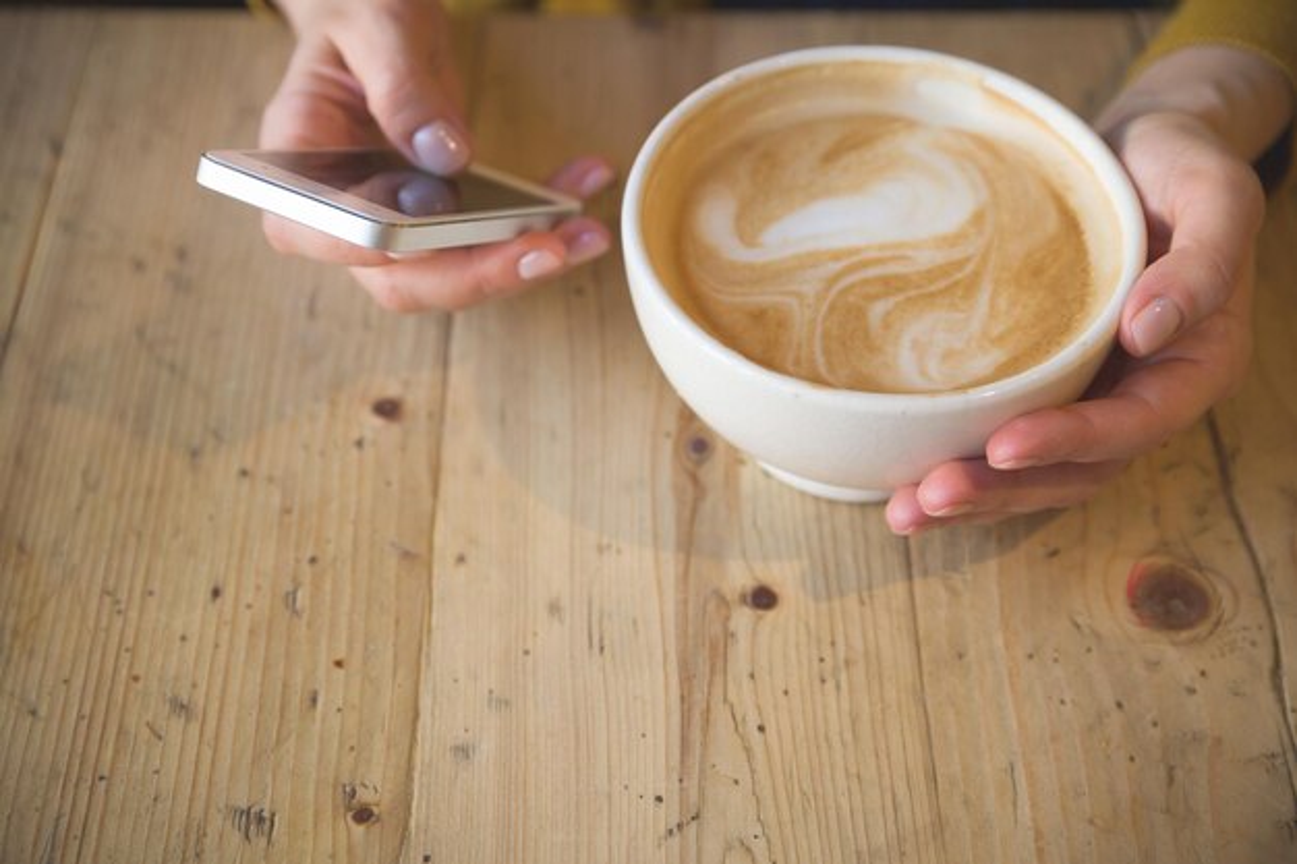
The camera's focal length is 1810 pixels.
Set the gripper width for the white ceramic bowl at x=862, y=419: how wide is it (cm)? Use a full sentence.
The white ceramic bowl at x=862, y=419 has a width of 13.1 centimetres.

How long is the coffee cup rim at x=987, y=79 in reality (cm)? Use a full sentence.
The physical length of the coffee cup rim at x=987, y=79 comes to roughly 14.9 centimetres.

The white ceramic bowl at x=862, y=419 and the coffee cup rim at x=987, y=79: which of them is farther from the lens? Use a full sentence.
Between the white ceramic bowl at x=862, y=419 and the coffee cup rim at x=987, y=79, the one lying at greater depth is the coffee cup rim.

